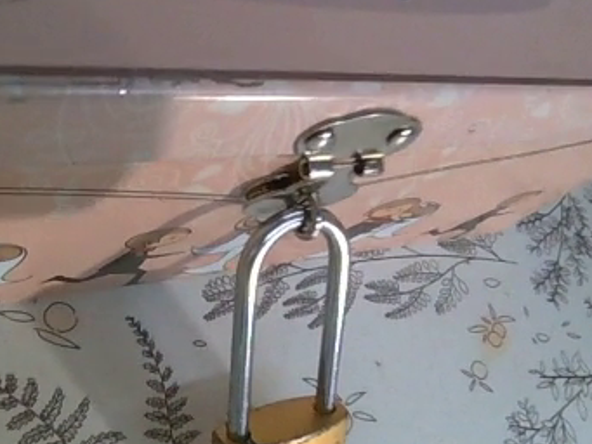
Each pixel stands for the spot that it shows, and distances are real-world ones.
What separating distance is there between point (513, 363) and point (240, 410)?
10.9 centimetres

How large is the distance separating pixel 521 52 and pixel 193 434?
0.105m

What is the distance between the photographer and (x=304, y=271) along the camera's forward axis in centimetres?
18.6

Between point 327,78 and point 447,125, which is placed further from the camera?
point 447,125

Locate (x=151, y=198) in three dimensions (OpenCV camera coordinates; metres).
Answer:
(-0.024, -0.004, 0.111)

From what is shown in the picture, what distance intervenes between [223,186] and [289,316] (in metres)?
0.071

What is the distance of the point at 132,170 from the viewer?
0.099 meters

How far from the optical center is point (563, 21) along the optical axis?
0.432 ft

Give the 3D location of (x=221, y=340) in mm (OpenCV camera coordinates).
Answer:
(-19, 29, 165)

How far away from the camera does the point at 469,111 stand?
0.116 m

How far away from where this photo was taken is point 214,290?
17.0 cm

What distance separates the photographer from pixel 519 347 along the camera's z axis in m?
0.212

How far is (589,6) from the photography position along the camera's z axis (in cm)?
13.9

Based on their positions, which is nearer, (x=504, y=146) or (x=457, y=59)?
(x=457, y=59)

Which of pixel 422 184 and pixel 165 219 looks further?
pixel 422 184

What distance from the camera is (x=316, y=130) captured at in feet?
0.337
